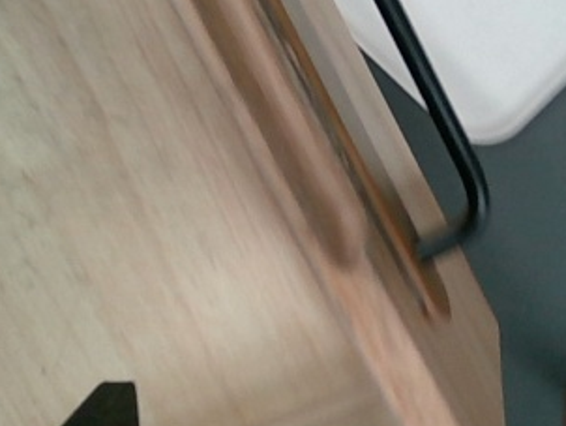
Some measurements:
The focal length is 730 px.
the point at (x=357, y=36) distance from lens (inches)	18.6
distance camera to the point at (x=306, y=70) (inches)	8.0
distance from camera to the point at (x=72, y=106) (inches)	11.6
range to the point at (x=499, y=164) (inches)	18.7
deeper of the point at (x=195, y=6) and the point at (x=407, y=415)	point at (x=407, y=415)
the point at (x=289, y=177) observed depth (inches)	7.1
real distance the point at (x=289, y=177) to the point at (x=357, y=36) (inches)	12.4
